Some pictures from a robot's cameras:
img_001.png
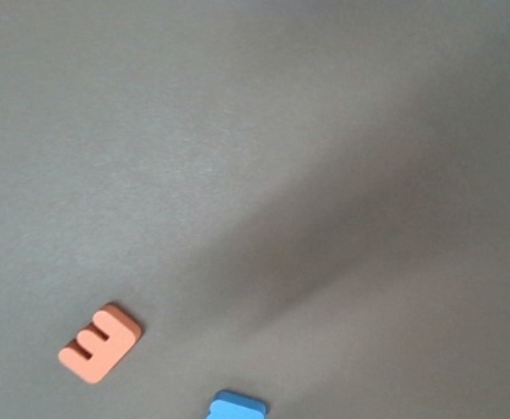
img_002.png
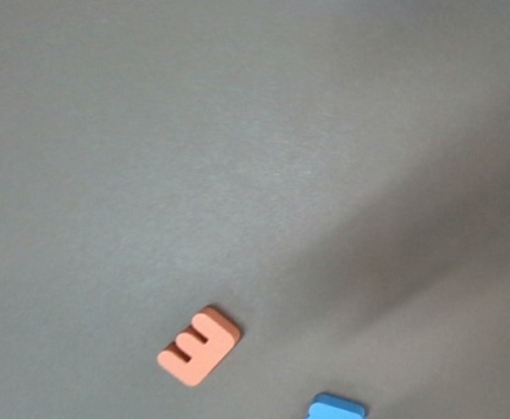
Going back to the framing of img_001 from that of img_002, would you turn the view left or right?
right
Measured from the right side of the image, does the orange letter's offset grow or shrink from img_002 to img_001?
grow
